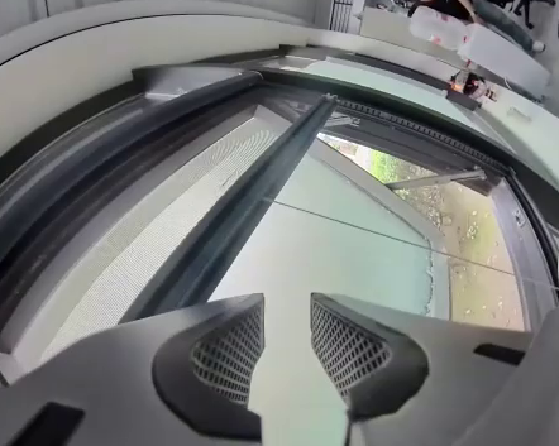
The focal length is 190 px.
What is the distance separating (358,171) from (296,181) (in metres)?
0.21

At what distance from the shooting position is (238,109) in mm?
443

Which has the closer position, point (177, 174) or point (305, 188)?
point (177, 174)

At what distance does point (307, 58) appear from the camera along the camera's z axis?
64.19 inches

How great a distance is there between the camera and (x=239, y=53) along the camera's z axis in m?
1.25

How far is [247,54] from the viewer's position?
4.377 ft

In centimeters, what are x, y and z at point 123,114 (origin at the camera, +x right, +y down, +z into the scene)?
(-69.1, -45.5, 62.3)

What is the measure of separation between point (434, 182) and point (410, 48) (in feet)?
8.80

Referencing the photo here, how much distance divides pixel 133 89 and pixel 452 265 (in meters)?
1.52

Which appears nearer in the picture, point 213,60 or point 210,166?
point 210,166

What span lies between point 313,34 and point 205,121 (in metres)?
3.21

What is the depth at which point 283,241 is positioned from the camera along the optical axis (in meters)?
0.39

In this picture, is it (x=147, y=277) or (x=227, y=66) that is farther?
(x=227, y=66)

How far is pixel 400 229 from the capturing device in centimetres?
53.8

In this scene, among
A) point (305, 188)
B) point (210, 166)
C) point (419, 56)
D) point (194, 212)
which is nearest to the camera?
point (194, 212)

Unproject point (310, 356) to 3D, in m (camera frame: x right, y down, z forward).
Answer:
(0.051, 0.233, 0.295)

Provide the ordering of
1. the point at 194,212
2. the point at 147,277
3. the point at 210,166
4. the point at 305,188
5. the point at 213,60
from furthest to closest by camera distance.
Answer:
the point at 213,60 → the point at 305,188 → the point at 210,166 → the point at 194,212 → the point at 147,277

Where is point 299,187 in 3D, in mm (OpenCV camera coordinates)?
(49, -89, 470)

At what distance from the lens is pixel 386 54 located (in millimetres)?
1779

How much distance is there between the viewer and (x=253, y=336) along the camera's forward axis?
99 mm

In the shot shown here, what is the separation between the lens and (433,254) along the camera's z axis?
20.77 inches

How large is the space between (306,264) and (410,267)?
33.5 cm

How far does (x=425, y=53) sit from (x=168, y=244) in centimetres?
320.0
